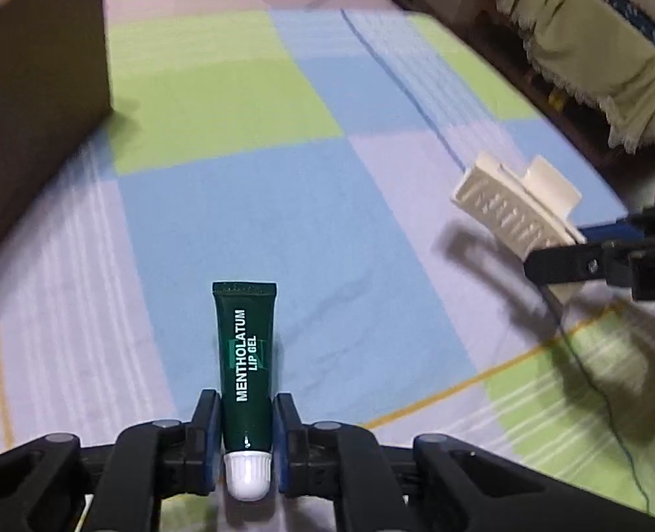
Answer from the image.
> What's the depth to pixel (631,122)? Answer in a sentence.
The camera sees pixel (631,122) at a depth of 1546 millimetres.
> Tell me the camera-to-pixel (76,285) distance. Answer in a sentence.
In camera coordinates, pixel (76,285) has a depth of 211 millimetres.
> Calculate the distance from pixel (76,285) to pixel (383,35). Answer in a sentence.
Between pixel (76,285) and pixel (383,35), the distance is 339 millimetres.
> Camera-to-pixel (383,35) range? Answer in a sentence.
The estimated depth of pixel (383,35) from the camera is 406 millimetres.
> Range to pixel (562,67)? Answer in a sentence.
From where the picture was taken, pixel (562,67) is about 1708 millimetres away.
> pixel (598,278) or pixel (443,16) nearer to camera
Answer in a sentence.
From the camera's viewpoint, the closer of pixel (598,278) and pixel (443,16) is pixel (598,278).
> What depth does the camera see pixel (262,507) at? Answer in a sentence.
Pixel (262,507) lies at roughly 180 millimetres from the camera.
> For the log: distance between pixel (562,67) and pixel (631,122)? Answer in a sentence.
Taking depth into account, pixel (562,67) and pixel (631,122) are 359 millimetres apart.
